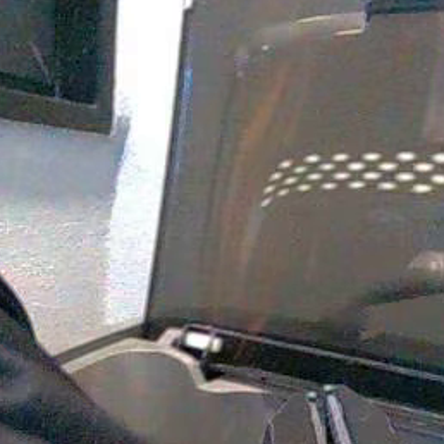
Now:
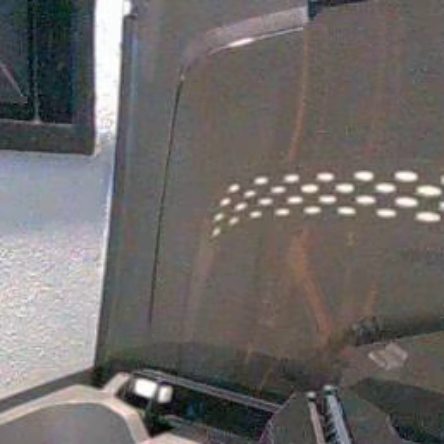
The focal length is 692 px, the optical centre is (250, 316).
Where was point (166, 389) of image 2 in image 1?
[217, 341]
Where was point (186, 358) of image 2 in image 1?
[233, 313]
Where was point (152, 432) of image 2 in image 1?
[207, 377]
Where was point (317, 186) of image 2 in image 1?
[362, 165]
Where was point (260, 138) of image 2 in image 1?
[312, 122]
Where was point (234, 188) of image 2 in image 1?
[286, 164]
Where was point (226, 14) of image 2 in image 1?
[282, 14]
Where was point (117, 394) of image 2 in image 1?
[172, 345]
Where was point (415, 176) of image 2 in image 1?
out of view
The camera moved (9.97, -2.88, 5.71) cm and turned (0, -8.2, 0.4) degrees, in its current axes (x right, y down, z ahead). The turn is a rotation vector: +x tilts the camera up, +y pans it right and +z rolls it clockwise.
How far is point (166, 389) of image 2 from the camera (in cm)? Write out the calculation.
Same point in image 1: (217, 341)
Lens distortion: small
Corrected for the turn = (217, 341) rotated by (0, 8.2, -0.4) degrees = (316, 341)
Parallax in x = 316 - 166 = 150 px
Pixels from centre = 316 - 250 = 66 px
Depth = (focal length * move right - pixels from centre * move ahead) / parallax = (692 * 9.97 - 66 * 5.71) / 150 = (6899.24 - 376.86) / 150 = 6522.38 / 150 = 43.5 cm
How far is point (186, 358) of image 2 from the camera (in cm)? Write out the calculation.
Same point in image 1: (233, 313)
Lens distortion: small
Corrected for the turn = (233, 313) rotated by (0, 8.2, -0.4) degrees = (332, 313)
Parallax in x = 332 - 186 = 146 px
Pixels from centre = 332 - 250 = 82 px
Depth = (focal length * move right - pixels from centre * move ahead) / parallax = (692 * 9.97 - 82 * 5.71) / 146 = (6899.24 - 468.22) / 146 = 6431.02 / 146 = 44.0 cm
